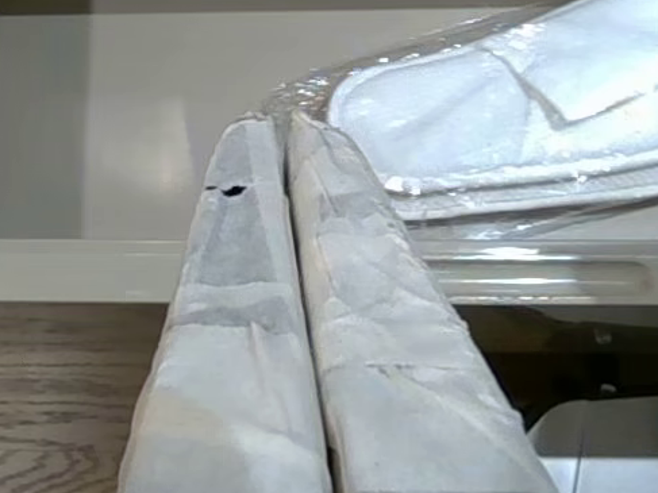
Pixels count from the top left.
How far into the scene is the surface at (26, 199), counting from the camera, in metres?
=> 0.528
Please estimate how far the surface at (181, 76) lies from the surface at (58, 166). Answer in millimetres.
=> 97
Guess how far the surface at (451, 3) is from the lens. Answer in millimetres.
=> 574
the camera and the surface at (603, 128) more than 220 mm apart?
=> Yes.
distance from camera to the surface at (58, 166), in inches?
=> 21.0
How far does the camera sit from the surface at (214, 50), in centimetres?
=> 55.6
